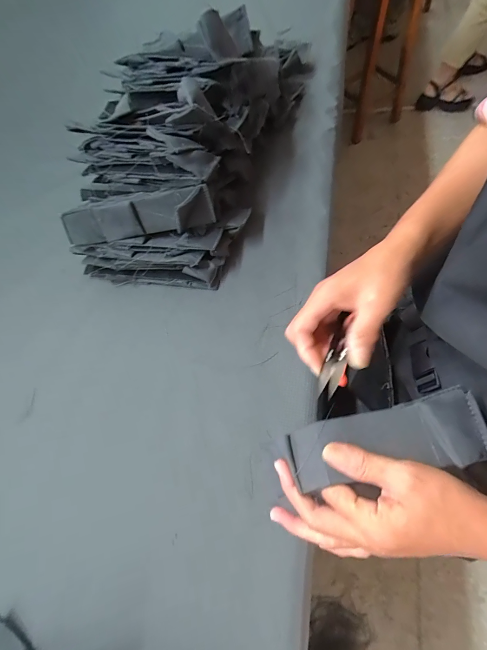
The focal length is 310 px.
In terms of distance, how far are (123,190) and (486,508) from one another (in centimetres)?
49.3

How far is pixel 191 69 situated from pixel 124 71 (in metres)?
0.149

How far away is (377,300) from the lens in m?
0.233

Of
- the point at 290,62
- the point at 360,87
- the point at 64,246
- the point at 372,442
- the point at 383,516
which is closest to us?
the point at 383,516

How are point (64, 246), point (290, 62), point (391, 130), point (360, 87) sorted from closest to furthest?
point (64, 246) → point (290, 62) → point (360, 87) → point (391, 130)

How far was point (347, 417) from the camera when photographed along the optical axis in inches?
9.64

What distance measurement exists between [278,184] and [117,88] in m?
0.286

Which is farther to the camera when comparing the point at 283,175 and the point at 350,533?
the point at 283,175

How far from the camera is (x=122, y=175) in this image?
416mm

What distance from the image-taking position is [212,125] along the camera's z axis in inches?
14.47

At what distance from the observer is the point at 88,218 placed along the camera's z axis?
1.384 feet

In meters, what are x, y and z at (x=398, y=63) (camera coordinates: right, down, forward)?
(0.677, -1.138, 1.369)

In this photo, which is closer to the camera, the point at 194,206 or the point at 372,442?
the point at 372,442

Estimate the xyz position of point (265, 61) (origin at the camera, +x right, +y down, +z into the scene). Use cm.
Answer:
(2.9, -35.5, 42.4)

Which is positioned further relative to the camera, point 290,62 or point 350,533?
point 290,62

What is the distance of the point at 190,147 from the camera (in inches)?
14.45

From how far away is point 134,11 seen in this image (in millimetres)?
415

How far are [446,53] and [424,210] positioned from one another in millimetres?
1710

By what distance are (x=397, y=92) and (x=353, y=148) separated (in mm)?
312

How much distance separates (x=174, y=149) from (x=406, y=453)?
0.374m

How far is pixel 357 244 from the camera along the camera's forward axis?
4.393 ft

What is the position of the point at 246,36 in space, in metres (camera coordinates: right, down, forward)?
(0.004, -0.362, 0.394)

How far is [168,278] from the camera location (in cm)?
42.9
